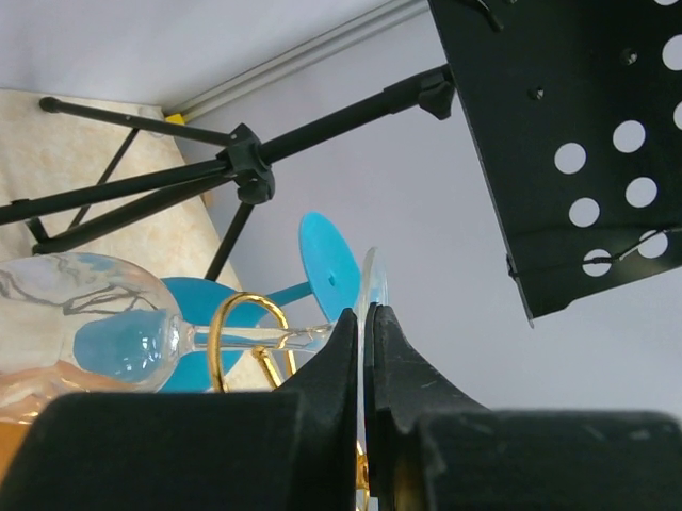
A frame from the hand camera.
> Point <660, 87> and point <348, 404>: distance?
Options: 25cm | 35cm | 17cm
35cm
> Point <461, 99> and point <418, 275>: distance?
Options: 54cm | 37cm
54cm
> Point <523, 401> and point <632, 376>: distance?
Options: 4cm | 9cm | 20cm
20cm
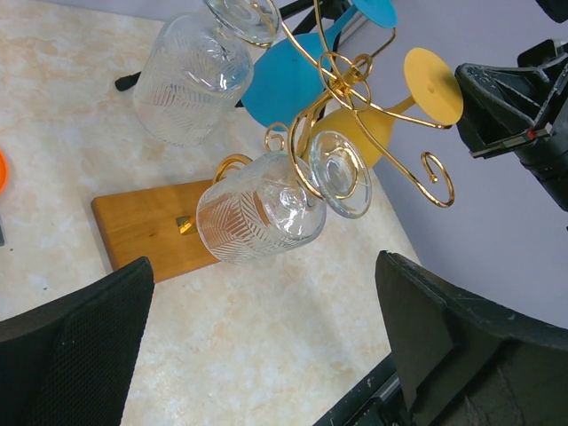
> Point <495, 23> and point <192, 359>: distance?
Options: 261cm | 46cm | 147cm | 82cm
82cm
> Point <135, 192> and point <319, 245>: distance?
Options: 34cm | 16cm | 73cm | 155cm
34cm
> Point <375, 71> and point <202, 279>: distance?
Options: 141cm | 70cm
70cm
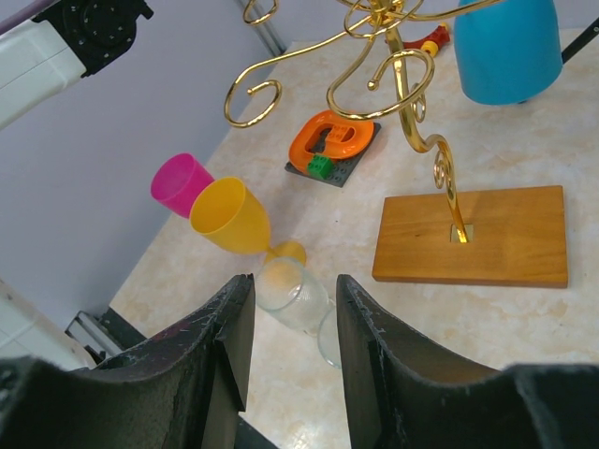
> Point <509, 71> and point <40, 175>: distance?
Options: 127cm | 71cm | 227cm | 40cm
71cm
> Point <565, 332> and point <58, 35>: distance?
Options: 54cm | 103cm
54cm
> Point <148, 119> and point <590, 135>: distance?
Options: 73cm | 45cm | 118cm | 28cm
73cm
